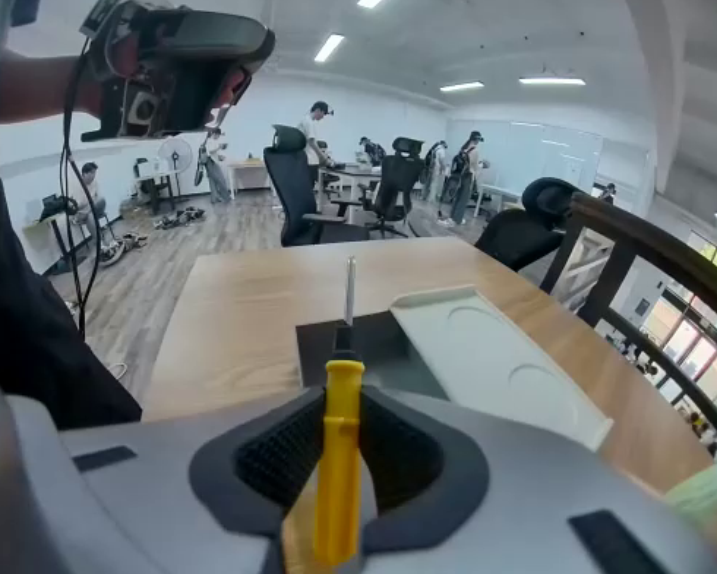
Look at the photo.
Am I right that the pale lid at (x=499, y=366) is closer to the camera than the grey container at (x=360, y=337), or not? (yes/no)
Yes
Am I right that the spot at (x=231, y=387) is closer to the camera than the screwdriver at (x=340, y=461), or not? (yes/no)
No
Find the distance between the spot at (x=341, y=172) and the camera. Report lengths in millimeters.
2516 mm
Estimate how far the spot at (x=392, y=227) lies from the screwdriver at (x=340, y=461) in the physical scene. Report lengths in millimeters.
2996 mm
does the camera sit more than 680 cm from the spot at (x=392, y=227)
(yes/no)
No
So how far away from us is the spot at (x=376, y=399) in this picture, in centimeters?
9.3 cm
